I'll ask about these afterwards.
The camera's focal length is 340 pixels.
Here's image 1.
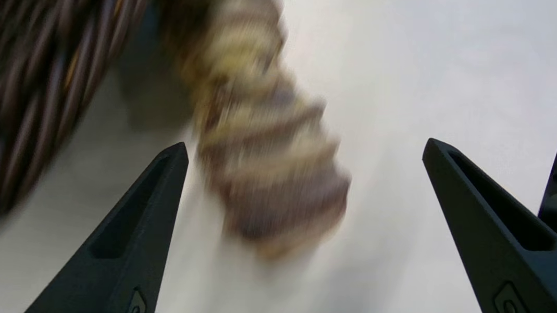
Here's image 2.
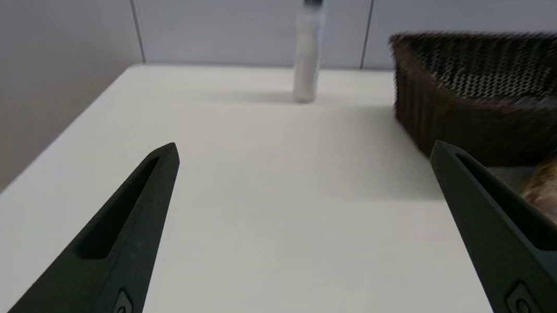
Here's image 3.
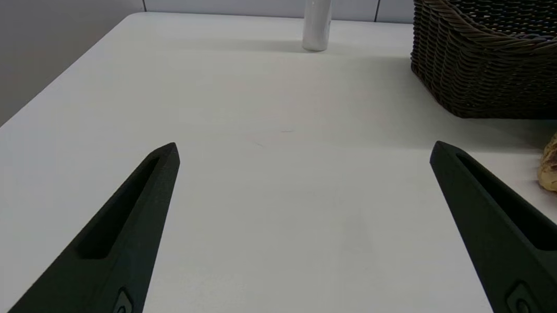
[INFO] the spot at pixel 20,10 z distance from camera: 59 cm
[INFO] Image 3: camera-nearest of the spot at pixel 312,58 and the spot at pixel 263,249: The spot at pixel 263,249
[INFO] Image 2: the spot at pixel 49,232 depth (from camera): 30 cm
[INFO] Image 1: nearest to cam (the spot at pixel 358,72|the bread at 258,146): The bread at 258,146
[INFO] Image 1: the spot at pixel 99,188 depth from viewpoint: 17 cm
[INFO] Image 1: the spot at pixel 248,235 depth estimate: 16 cm
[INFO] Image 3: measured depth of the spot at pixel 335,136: 33 cm
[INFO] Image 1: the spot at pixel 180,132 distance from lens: 18 cm
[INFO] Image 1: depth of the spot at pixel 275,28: 16 cm
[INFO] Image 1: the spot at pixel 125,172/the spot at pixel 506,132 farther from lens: The spot at pixel 506,132
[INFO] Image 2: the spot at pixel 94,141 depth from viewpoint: 42 cm
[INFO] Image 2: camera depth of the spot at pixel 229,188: 35 cm
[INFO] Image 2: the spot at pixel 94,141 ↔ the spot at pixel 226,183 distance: 19 cm
